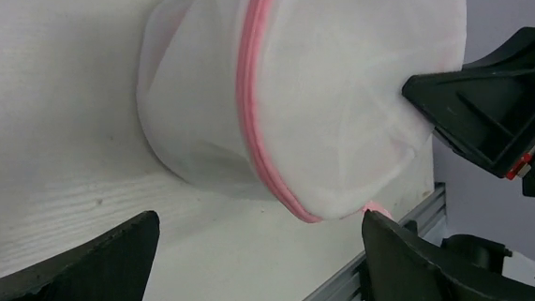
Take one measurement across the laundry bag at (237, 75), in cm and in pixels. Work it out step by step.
Physical span ≈ 17.2 cm
Opposite edges: (139, 75), (413, 75)
Span in pixels = 413 − 139 = 274 px
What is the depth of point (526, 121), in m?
0.23
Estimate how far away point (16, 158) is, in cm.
19.0
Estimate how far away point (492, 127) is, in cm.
23.7
